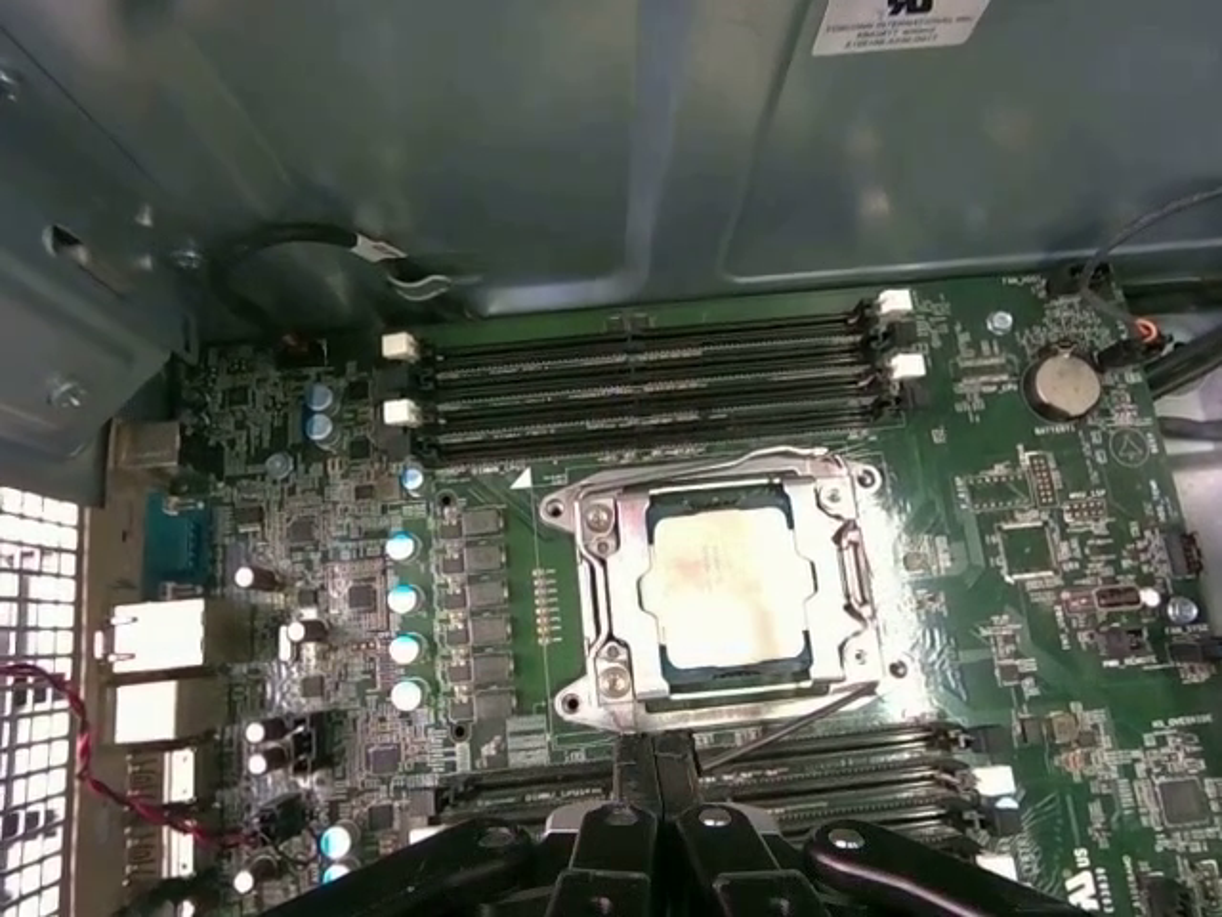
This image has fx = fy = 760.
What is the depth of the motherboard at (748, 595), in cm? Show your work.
Real size: about 30.6 cm
Opposite edges: (149, 595), (1200, 595)
Size in pixels = 1200 - 149 = 1051 px
Depth = focal length * real size / size in pixels = 760 * 30.6 / 1051 = 22.1 cm
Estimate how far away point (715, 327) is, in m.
0.238
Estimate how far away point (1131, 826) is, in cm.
21.0
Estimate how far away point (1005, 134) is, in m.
0.175
